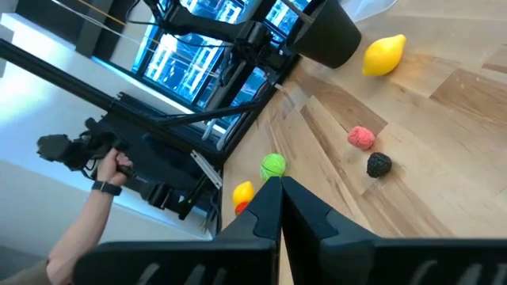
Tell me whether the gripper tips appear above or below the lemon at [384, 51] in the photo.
below
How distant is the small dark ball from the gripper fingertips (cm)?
roughly 19.2 centimetres
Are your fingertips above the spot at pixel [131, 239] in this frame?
yes
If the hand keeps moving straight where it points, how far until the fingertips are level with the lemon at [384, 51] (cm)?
roughly 26.1 centimetres
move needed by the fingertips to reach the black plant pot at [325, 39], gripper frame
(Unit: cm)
right: 10.0 centimetres, up: 6.7 centimetres, forward: 36.4 centimetres
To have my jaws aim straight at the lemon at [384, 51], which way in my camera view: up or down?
up
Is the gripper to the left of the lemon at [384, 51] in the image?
yes
